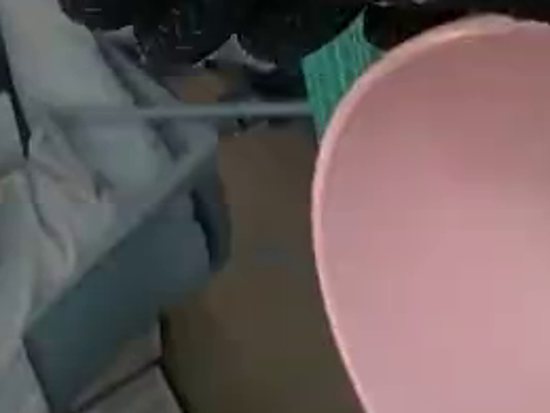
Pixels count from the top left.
The point at (x=155, y=202) is at a depth of 123.7 cm.
From the viewpoint of this photo, the point at (x=337, y=208) is 22.6 cm away.
The image puts the point at (x=37, y=56) at a depth of 136.1 cm.
The image puts the point at (x=468, y=212) at a depth of 25.0 cm.
In the comparison between the point at (x=369, y=320) and the point at (x=41, y=202), the closer to the camera is the point at (x=369, y=320).
